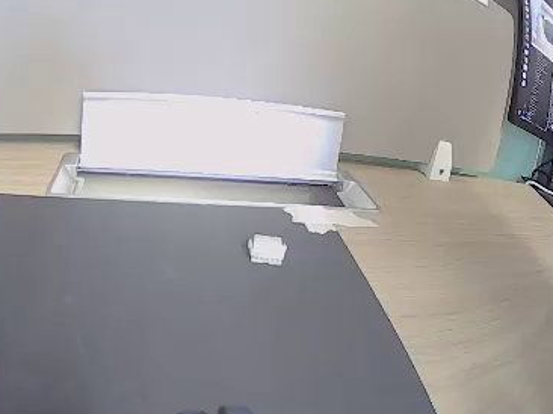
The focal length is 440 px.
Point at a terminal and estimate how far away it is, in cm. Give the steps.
Location: (266, 250)
Edge pixels: (248, 250), (286, 250)
Apparent size = 286 − 248 = 38 px
Actual size ≈ 3.1 cm
Distance = focal length × actual size ÷ apparent size = 440 × 3.1 ÷ 38 = 35.9 cm
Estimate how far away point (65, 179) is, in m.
0.433
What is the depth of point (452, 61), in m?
0.494
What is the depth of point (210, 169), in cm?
50.4
